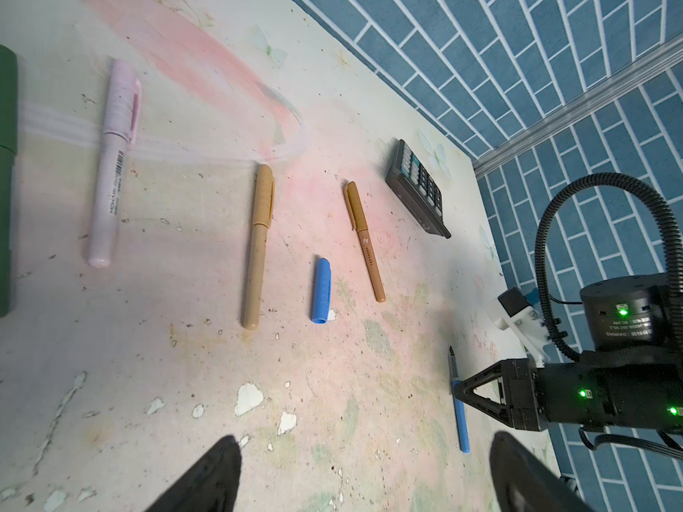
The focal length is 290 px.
Tap the brown pen seen at column 366, row 241 on its side farthest from the tan pen seen at column 257, row 248. Does it scoot left or right as the camera sees it?
(A) right (B) left

(B)

To keep clear of the tan pen seen at column 257, row 248, should the operator jog the gripper to the left or right, as seen in the camera image?
(A) right (B) left

(A)

